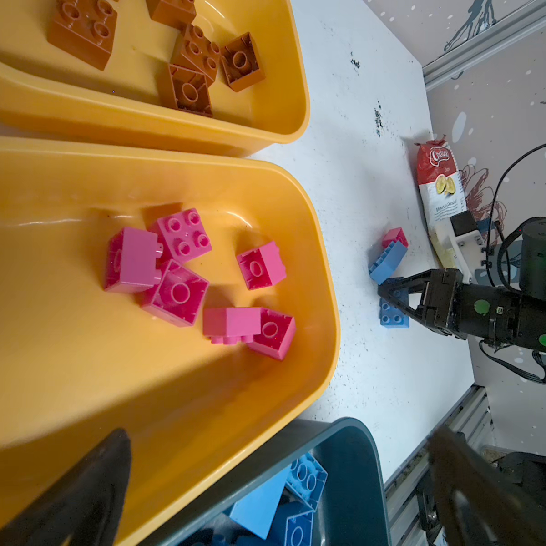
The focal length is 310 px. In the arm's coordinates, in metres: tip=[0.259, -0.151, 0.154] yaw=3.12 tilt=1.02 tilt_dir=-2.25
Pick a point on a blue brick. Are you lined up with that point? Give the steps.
Blue brick: pixel (251, 513)
Spot straight below the gripper: (122, 399)
Offset right in the picture ≈ 0.081 m
Offset up in the picture ≈ -0.070 m
Picture right, in the arm's axes = (cos(yaw), sin(yaw)) = (cos(3.12), sin(3.12)) = (-1.000, 0.022)
Picture up, in the arm's axes = (-sin(yaw), cos(yaw)) = (-0.022, -1.000)
Move = offset right × picture right + offset up × picture up = 0.081 × (-1.000, 0.022) + (-0.070) × (-0.022, -1.000) = (-0.079, 0.072) m
Target = tip + move = (0.259, -0.151) + (-0.079, 0.072) = (0.180, -0.079) m
Distance to move = √((-0.079)² + 0.072²) = 0.107 m
Lined up (within 0.02 m)? 0.107 ≥ 0.02, so no
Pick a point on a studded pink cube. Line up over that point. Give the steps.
Studded pink cube: pixel (260, 264)
Spot straight below the gripper: (122, 399)
Offset right in the picture ≈ 0.087 m
Offset up in the picture ≈ 0.093 m
Picture right, in the arm's axes = (cos(yaw), sin(yaw)) = (cos(3.12), sin(3.12)) = (-1.000, 0.022)
Picture up, in the arm's axes = (-sin(yaw), cos(yaw)) = (-0.022, -1.000)
Move = offset right × picture right + offset up × picture up = 0.087 × (-1.000, 0.022) + 0.093 × (-0.022, -1.000) = (-0.089, -0.091) m
Target = tip + move = (0.259, -0.151) + (-0.089, -0.091) = (0.170, -0.242) m
Distance to move = √((-0.089)² + (-0.091)²) = 0.127 m
Lined up already (within 0.02 m)? 0.127 ≥ 0.02, so no
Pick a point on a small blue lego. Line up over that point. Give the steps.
Small blue lego: pixel (391, 256)
Spot straight below the gripper: (122, 399)
Offset right in the picture ≈ 0.325 m
Offset up in the picture ≈ 0.150 m
Picture right, in the arm's axes = (cos(yaw), sin(yaw)) = (cos(3.12), sin(3.12)) = (-1.000, 0.022)
Picture up, in the arm's axes = (-sin(yaw), cos(yaw)) = (-0.022, -1.000)
Move = offset right × picture right + offset up × picture up = 0.325 × (-1.000, 0.022) + 0.150 × (-0.022, -1.000) = (-0.328, -0.143) m
Target = tip + move = (0.259, -0.151) + (-0.328, -0.143) = (-0.069, -0.294) m
Distance to move = √((-0.328)² + (-0.143)²) = 0.358 m
Lined up already (within 0.02 m)? 0.358 ≥ 0.02, so no
